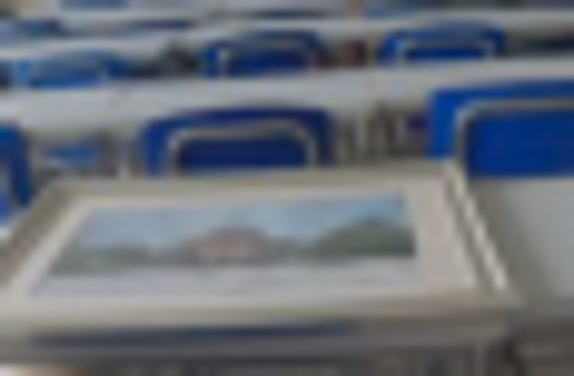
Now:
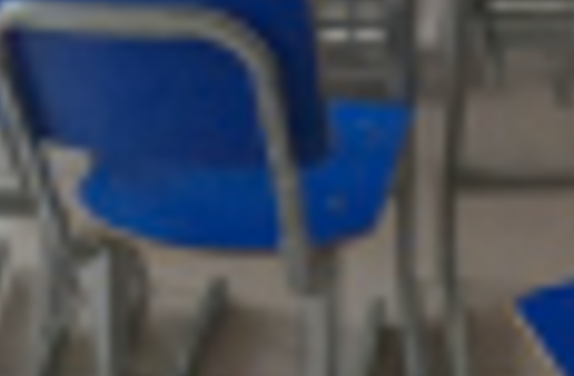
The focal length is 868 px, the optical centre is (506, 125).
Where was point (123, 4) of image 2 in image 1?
out of view
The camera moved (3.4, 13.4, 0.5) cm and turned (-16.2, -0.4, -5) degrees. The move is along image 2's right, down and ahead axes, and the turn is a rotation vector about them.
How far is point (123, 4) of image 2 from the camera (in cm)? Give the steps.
Same point in image 1: out of view, so can't triangulate
Depth ≈ 67.0 cm
